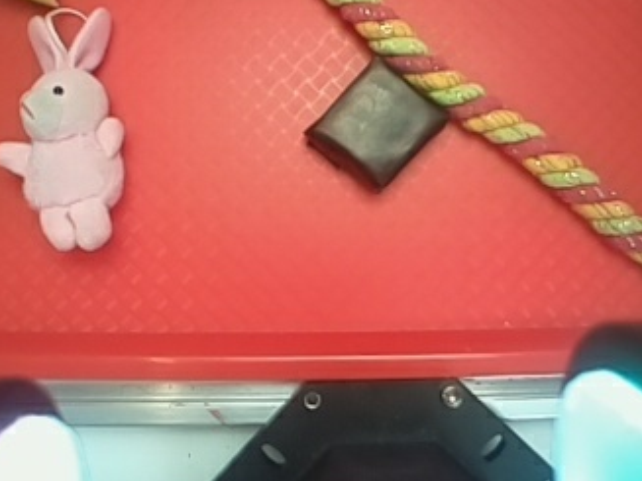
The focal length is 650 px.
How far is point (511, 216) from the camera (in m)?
0.31
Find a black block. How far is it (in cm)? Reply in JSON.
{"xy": [374, 124], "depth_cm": 28.6}
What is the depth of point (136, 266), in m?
0.31
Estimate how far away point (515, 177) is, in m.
0.31
